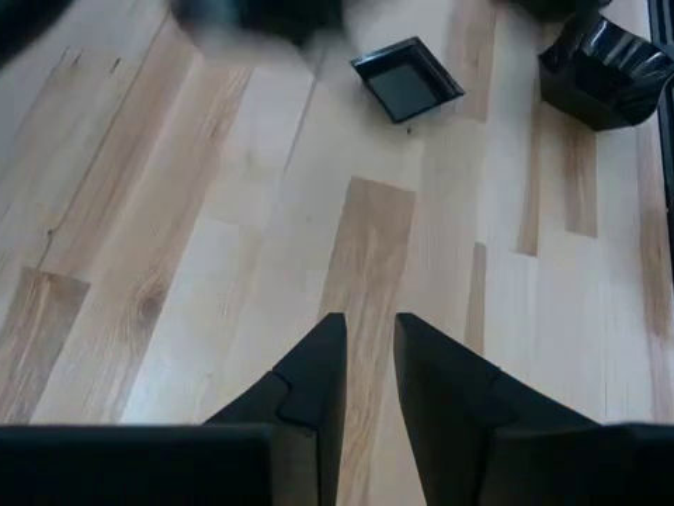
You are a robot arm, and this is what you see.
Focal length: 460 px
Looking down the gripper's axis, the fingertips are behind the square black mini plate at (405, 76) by 27.1 centimetres.
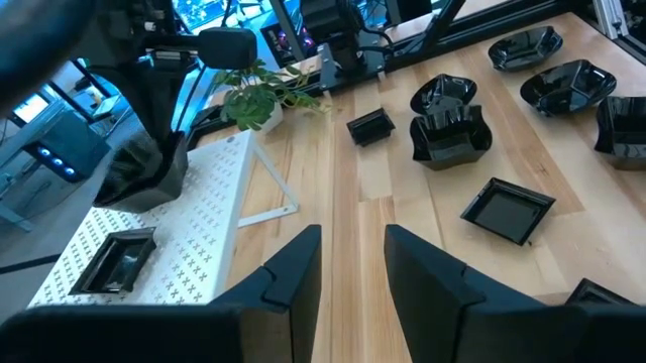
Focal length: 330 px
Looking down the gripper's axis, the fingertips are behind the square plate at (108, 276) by 13.9 centimetres.
